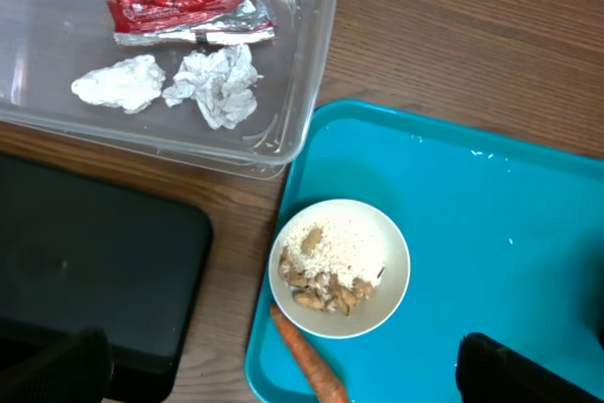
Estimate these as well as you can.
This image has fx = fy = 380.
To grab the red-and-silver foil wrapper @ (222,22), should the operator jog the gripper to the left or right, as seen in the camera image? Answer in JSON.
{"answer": "left"}
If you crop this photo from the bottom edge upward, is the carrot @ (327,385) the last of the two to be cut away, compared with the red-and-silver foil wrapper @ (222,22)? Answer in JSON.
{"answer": "no"}
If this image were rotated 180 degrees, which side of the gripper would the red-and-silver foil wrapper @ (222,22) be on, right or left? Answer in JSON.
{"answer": "right"}
